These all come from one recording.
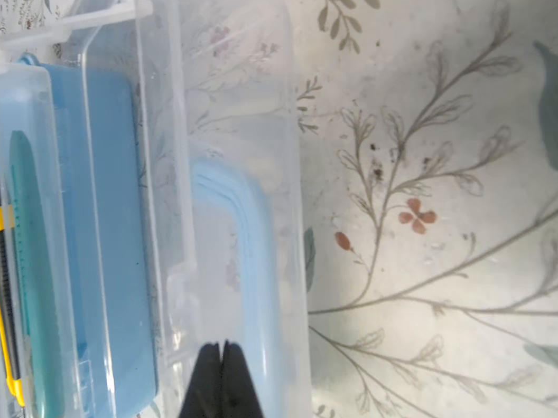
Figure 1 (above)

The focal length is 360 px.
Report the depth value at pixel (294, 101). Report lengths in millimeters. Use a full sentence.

From the lens, pixel (294, 101) is about 164 millimeters away.

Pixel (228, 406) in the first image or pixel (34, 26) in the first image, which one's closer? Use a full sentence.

Of pixel (34, 26) in the first image and pixel (228, 406) in the first image, the camera is closer to pixel (228, 406) in the first image.

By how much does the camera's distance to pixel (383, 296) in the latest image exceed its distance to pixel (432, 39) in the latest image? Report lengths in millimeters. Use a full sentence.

Depth-wise, pixel (383, 296) in the latest image exceeds pixel (432, 39) in the latest image by 32 millimeters.

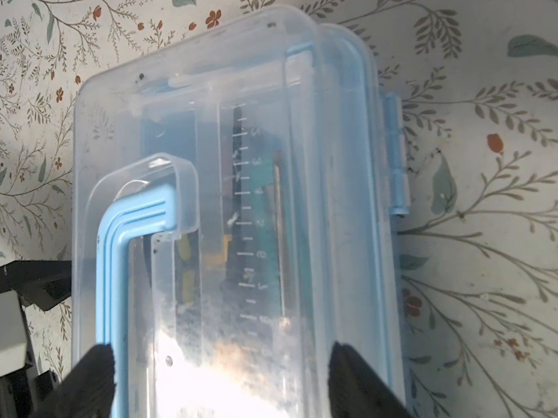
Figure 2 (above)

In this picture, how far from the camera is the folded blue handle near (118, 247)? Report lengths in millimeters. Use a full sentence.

The camera sees the folded blue handle near (118, 247) at a depth of 154 millimeters.

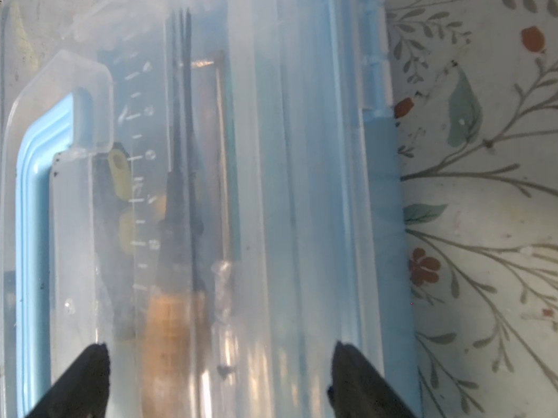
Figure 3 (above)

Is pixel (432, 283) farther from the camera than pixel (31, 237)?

yes

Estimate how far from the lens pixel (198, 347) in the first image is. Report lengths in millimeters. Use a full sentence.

From the lens, pixel (198, 347) in the first image is about 158 millimeters away.

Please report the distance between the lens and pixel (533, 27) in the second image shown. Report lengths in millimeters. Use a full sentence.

The picture puts pixel (533, 27) in the second image shown at a depth of 196 millimeters.

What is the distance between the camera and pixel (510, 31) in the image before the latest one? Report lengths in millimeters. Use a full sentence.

The camera is separated from pixel (510, 31) in the image before the latest one by 200 millimeters.

